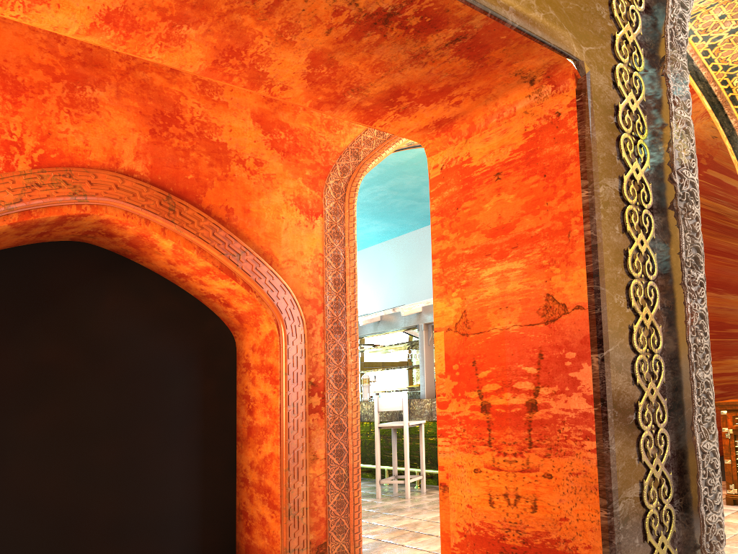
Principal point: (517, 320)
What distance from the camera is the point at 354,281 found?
532 centimetres

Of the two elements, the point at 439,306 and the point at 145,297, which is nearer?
the point at 439,306

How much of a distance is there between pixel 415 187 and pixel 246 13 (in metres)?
7.28

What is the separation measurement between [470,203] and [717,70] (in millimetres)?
3760

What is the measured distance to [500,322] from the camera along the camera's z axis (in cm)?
299

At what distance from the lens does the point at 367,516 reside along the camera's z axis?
6.78 meters

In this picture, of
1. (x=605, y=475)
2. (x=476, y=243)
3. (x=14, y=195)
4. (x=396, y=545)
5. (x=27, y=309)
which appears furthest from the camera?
(x=396, y=545)

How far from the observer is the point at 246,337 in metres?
5.26

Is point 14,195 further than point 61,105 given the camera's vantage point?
No

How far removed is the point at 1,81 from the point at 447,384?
3412 mm

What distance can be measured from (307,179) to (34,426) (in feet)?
8.73

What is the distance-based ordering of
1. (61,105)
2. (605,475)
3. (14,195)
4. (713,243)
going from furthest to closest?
1. (713,243)
2. (61,105)
3. (14,195)
4. (605,475)

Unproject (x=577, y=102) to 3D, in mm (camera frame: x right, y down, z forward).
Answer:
(251, -963, 2712)

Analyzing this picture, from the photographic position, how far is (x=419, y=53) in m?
2.53

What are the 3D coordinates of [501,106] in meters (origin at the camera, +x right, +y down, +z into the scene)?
(-0.10, -1.05, 3.00)

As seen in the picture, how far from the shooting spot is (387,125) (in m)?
3.20

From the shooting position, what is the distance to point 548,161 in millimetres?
2818

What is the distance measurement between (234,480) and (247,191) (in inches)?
96.6

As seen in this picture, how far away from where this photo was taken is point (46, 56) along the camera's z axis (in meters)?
3.96

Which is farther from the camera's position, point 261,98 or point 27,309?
point 261,98

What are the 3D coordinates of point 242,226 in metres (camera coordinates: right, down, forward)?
(-2.14, -0.73, 4.76)

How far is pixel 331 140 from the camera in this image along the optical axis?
5403 mm

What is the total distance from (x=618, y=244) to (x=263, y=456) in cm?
362
